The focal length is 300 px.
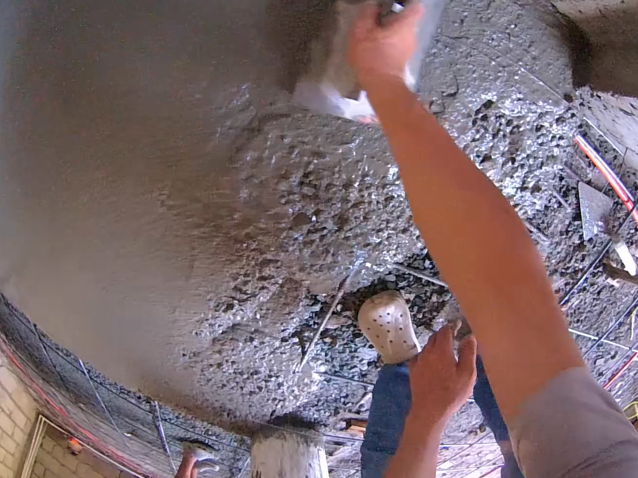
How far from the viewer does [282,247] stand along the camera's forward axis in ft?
1.72

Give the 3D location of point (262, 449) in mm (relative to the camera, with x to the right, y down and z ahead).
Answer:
(-226, 696, 810)

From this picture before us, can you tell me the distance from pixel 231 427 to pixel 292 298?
68.5 centimetres

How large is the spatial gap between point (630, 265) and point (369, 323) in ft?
2.39

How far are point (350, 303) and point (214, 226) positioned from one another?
347 mm

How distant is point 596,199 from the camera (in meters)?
0.46

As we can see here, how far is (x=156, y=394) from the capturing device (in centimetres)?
86.1

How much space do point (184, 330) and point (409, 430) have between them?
1.781ft

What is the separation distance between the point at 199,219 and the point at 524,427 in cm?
51.2

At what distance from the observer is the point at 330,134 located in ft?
1.34

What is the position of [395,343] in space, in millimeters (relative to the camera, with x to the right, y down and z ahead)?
(162, 232, 616)

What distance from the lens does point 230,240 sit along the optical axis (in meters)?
0.50

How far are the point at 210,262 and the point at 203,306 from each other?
5.18 inches

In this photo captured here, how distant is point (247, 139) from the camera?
1.360 feet

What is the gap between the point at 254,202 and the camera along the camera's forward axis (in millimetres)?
464

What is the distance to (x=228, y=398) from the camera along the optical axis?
770 mm

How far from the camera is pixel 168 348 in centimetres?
67.2

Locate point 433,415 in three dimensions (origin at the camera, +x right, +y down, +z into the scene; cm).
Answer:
(12.9, 21.5, 29.6)

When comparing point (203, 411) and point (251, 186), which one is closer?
point (251, 186)
